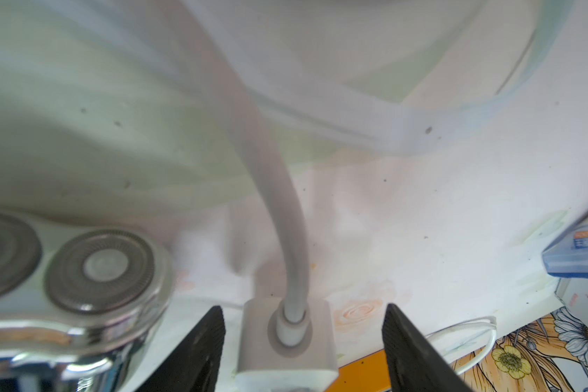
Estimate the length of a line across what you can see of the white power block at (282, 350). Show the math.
Physical size ~ 3.6 cm
Edges: (239, 350), (335, 350)
Apparent size = 335 - 239 = 96 px
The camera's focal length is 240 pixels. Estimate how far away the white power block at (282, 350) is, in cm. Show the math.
Distance from the camera = focal length * physical size / apparent size = 240 * 3.6 / 96 = 9.0 cm
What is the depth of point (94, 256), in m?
0.058
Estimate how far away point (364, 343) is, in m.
0.239
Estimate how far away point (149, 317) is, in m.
0.062
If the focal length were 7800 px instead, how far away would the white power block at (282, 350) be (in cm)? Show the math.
Distance from the camera = focal length * physical size / apparent size = 7800 * 3.6 / 96 = 292.5 cm
